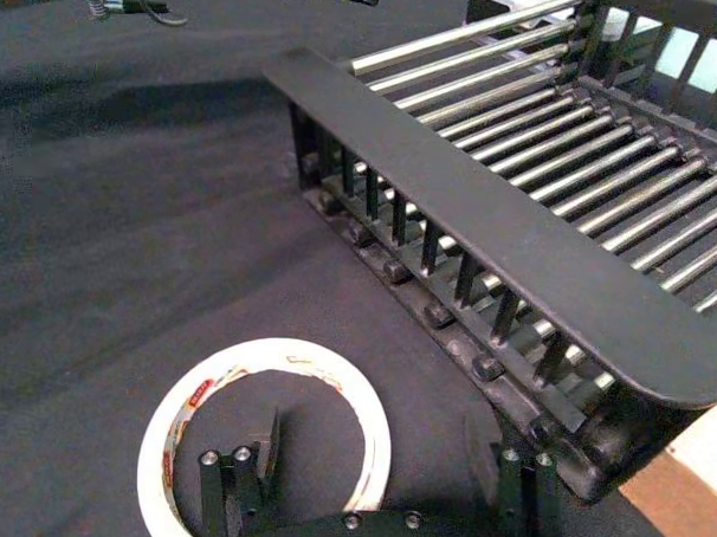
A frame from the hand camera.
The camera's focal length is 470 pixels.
The white tape at <376, 431> and the spot at pixel <187, 341>: distance? Answer in a sentence.
Answer: The actual distance between the white tape at <376, 431> and the spot at pixel <187, 341> is close to 101 mm.
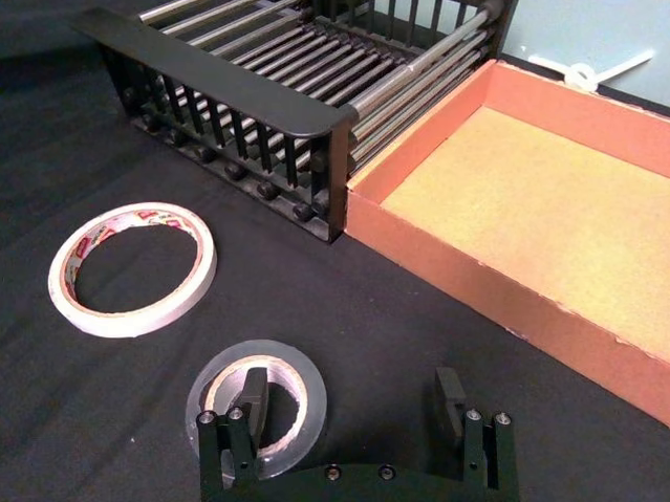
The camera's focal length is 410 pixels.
The spot at pixel <191, 410> and the white tape at <135, 322>: distance? Answer in a sentence.
Answer: The actual distance between the spot at pixel <191, 410> and the white tape at <135, 322> is close to 64 mm.
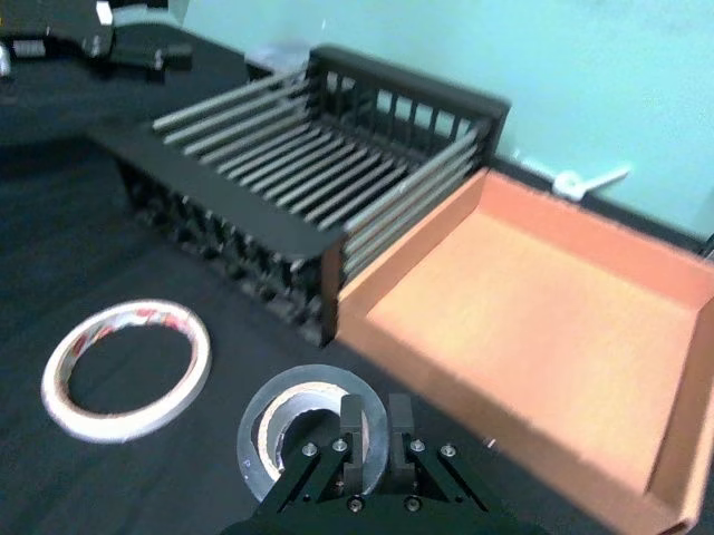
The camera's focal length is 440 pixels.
The brown box at <537, 334> and the spot at pixel <339, 298>: distance? Answer in a sentence.
Answer: The actual distance between the brown box at <537, 334> and the spot at pixel <339, 298> is close to 144 mm.
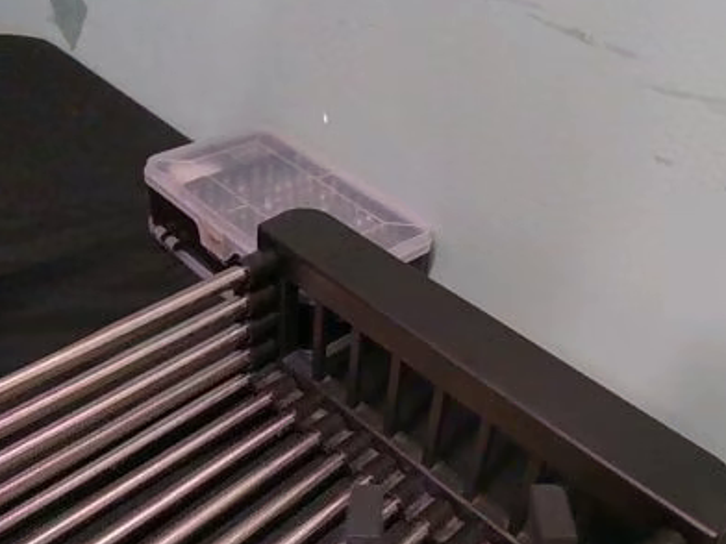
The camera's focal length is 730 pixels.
The spot at pixel <410, 145> and the spot at pixel <699, 391>: distance? Answer in a sentence.
Answer: The actual distance between the spot at pixel <410, 145> and the spot at pixel <699, 391> is close to 197 mm.
